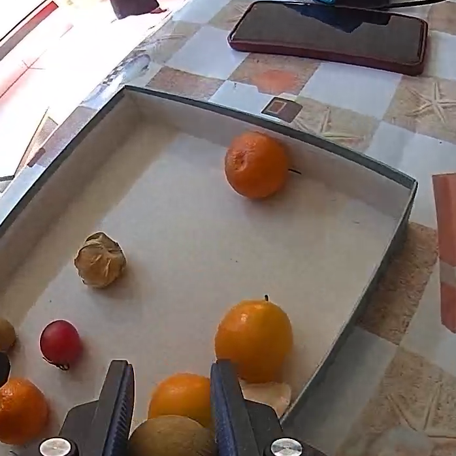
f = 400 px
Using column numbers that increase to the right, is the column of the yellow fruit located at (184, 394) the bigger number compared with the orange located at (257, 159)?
no

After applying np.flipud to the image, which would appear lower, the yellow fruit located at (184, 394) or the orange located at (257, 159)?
the orange

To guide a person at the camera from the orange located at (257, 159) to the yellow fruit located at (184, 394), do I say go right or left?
left

